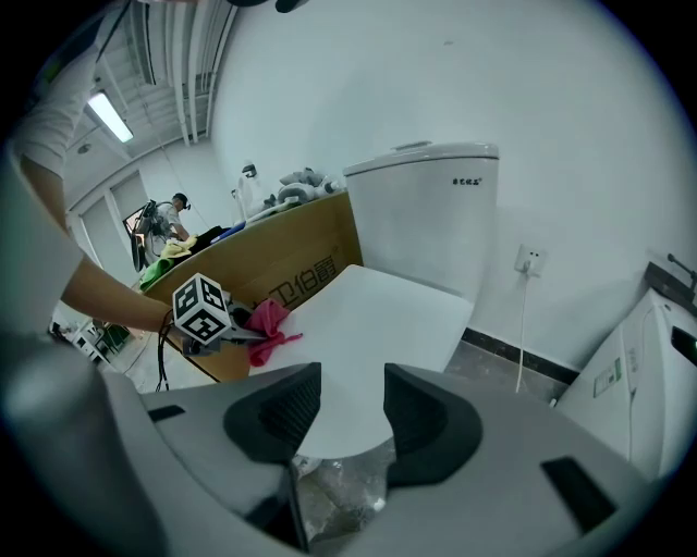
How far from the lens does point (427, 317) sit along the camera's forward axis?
309 millimetres

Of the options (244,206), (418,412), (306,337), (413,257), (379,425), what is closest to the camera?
(418,412)

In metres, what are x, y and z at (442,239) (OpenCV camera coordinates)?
(0.198, -0.087, 0.320)

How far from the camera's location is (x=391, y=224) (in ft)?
1.307

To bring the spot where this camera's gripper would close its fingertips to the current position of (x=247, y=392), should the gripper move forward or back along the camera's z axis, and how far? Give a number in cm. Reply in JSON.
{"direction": "back", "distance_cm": 4.9}

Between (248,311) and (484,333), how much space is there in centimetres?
84.7

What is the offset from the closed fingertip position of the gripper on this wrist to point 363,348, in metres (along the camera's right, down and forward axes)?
(0.032, 0.079, 0.196)

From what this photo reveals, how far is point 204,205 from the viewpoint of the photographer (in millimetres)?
2406

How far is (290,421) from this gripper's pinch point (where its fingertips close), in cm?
5.1

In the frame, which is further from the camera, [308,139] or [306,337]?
[308,139]

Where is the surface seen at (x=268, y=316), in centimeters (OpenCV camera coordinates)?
(-17.9, 7.8, 33.3)

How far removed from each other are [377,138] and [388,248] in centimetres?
42.3

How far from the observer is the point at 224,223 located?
8.891ft

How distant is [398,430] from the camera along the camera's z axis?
0.276 ft

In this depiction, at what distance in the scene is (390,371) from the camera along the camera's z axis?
9.6 centimetres

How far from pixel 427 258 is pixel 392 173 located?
21.1 centimetres

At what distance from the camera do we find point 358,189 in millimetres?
409

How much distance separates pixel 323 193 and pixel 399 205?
43.3 centimetres

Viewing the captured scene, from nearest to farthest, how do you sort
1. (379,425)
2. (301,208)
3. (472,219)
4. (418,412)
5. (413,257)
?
(418,412) → (379,425) → (472,219) → (413,257) → (301,208)

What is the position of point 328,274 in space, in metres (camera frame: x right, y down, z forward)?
(-0.085, -0.022, 0.624)

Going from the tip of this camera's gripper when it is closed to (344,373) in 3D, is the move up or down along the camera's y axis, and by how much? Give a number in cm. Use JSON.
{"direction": "down", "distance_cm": 11.5}

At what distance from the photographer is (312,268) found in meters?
0.568

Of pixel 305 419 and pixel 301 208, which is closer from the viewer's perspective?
pixel 305 419

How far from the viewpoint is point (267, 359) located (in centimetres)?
33.4

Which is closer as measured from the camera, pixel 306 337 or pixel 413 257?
pixel 306 337

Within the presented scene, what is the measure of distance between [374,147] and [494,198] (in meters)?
0.488

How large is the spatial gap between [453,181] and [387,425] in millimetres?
414
